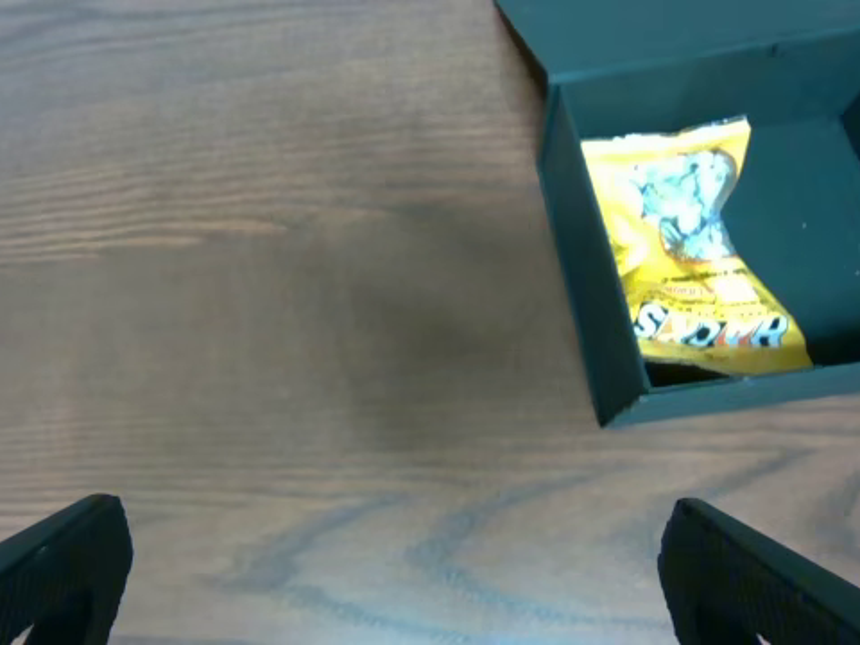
Input: Please state the horizontal and vertical adjustment that aligns the gripper's axis with the lid at (x=586, y=36). Answer in meters. Round it. Use a full sentence.
Output: The lateral and vertical move bringing the gripper in line with the lid at (x=586, y=36) is 0.12 m right and 0.07 m up.
Input: How far in the gripper's pointing direction does the lid at (x=586, y=36) lie beyond the fingertips, in meters? Round it. Use a full sentence.
Output: To be level with the lid at (x=586, y=36), the gripper must still advance 0.34 m.
Input: Is the yellow packet at (x=713, y=325) inside 0.2 m of the manipulator's finger tips? Return a boolean.
Output: False
